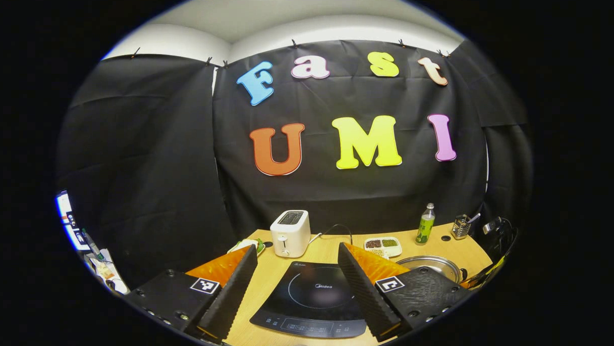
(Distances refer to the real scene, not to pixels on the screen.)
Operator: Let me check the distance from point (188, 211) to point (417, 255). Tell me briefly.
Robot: 42.6 inches
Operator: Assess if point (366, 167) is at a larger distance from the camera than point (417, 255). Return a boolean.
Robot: True
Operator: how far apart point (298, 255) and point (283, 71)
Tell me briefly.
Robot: Roughly 42.4 inches in a straight line.
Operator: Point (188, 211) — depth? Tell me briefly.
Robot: About 26.2 inches from the camera.
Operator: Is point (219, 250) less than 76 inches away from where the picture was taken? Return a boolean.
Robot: True
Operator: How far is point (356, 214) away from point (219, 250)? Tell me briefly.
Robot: They're about 33.3 inches apart.
